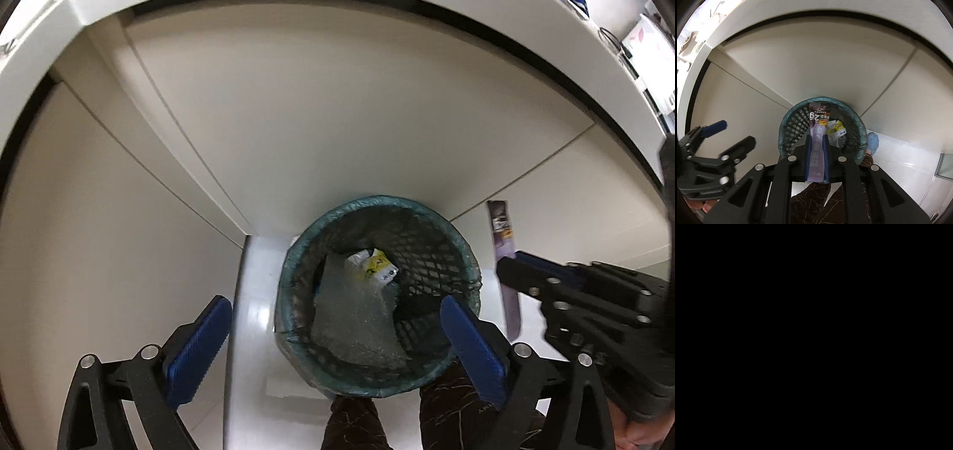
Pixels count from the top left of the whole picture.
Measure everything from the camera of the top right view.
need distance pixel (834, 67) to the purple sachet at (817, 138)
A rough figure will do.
11 cm.
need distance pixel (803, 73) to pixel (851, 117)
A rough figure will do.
18 cm.
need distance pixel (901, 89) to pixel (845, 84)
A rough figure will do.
11 cm.
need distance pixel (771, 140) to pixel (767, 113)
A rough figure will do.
21 cm.
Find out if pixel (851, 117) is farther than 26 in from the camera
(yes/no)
No.
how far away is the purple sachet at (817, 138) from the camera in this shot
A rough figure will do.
12 cm.
